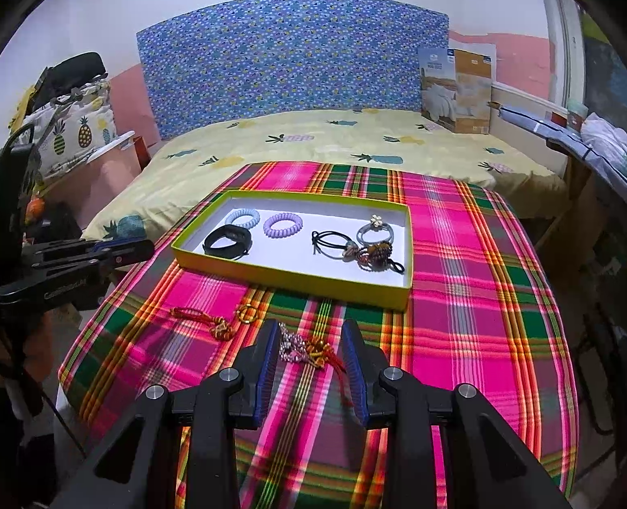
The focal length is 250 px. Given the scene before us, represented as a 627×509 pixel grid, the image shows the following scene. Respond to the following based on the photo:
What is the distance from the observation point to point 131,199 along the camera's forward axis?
63.9 cm

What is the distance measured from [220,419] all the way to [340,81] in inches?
64.03

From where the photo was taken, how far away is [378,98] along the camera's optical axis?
133.2 centimetres

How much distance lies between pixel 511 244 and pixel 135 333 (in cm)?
51.6

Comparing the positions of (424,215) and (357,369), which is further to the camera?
(424,215)

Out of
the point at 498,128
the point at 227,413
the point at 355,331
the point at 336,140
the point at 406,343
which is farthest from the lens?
the point at 498,128

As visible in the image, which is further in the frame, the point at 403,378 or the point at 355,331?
the point at 355,331

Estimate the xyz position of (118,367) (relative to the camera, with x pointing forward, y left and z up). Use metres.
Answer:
(0.181, 0.203, -0.116)

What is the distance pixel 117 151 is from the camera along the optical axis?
788 mm

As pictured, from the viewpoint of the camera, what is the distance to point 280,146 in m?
0.880

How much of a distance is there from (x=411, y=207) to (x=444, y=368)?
264 mm

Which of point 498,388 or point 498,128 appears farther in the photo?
point 498,128

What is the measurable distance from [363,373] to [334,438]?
11.2 cm

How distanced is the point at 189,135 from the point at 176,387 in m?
1.435

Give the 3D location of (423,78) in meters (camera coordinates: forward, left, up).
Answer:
(1.198, -0.708, 1.138)

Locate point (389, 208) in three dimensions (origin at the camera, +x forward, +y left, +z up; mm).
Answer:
(325, -103, 63)

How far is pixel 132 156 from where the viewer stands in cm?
94.8

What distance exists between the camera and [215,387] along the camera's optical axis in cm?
6.8

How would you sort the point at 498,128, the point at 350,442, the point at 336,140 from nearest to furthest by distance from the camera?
the point at 350,442
the point at 336,140
the point at 498,128

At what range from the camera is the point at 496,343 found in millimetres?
189

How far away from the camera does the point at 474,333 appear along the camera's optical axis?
203 mm

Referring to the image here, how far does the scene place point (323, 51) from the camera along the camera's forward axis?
1104 millimetres

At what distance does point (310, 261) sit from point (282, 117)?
1.257 metres
